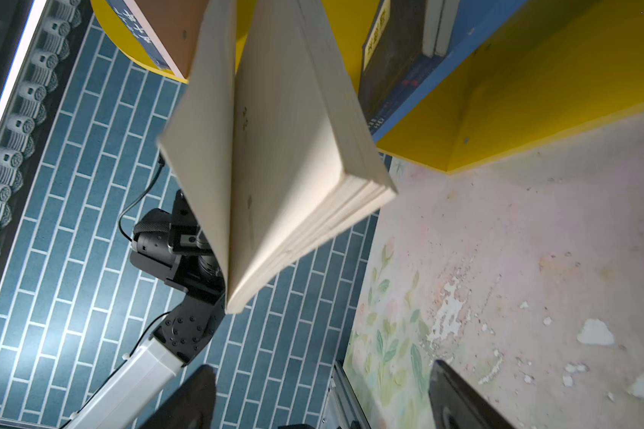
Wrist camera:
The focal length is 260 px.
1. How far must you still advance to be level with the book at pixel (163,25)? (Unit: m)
About 0.268 meters.
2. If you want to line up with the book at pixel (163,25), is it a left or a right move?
Left!
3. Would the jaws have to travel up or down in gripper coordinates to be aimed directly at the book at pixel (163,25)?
Up.
